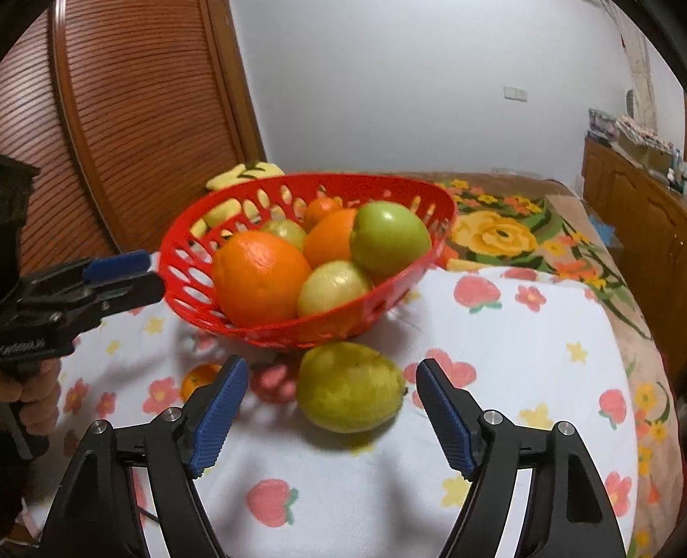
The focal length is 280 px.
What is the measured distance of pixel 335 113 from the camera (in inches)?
69.09

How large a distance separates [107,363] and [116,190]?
0.654 m

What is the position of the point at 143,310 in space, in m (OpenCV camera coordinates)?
(-0.263, 0.041, 0.294)

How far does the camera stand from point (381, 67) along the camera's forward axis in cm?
144.0

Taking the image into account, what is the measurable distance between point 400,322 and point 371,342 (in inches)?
1.29

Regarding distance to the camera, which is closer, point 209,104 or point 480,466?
point 480,466

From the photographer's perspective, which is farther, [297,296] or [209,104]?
[209,104]

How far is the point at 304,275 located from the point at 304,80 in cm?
204.1

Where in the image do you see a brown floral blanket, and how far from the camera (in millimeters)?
[510,231], 787 millimeters

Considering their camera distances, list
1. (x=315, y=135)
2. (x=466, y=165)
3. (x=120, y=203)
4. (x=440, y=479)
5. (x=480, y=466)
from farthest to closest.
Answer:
(x=315, y=135) → (x=466, y=165) → (x=120, y=203) → (x=440, y=479) → (x=480, y=466)

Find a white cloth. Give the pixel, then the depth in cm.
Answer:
(497,348), 19.7 cm

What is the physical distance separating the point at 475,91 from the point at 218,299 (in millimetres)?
1965

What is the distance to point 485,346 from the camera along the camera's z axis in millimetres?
202

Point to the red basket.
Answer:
(195,276)

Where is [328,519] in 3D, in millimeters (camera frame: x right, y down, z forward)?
(-7, 143, 119)

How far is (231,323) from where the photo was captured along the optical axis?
199mm

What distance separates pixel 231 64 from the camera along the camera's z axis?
1.380 metres

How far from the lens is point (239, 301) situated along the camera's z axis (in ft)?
0.589

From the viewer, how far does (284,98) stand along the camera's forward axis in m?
1.754

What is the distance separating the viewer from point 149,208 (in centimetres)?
72.5

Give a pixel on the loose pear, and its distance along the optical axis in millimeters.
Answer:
(351,386), 139 millimeters
